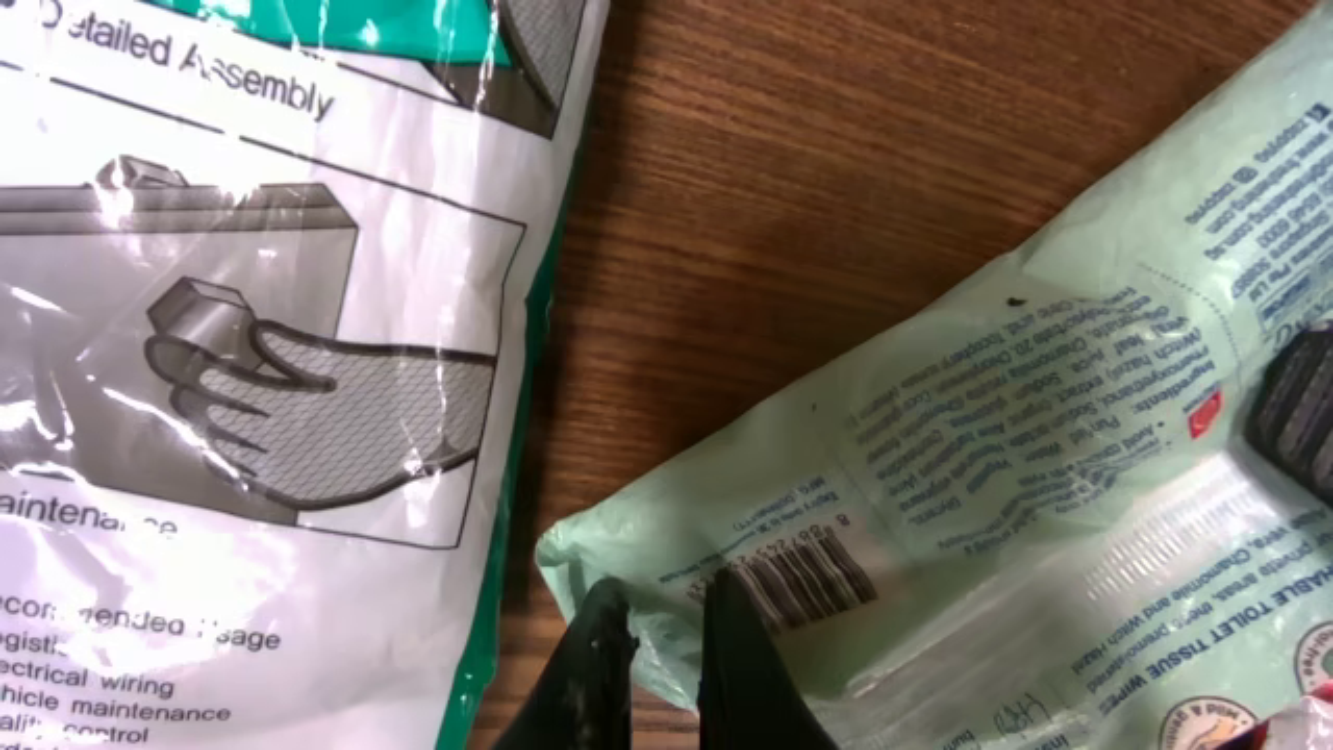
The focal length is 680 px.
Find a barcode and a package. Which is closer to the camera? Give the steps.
Barcode: at (807, 582), depth ≈ 10.6 cm
Package: at (288, 159), depth ≈ 6.5 cm
Depths: 6.5 < 10.6
Closer to the camera: package
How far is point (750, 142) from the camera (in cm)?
9.3
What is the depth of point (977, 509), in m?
0.11
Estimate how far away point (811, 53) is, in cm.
9.2
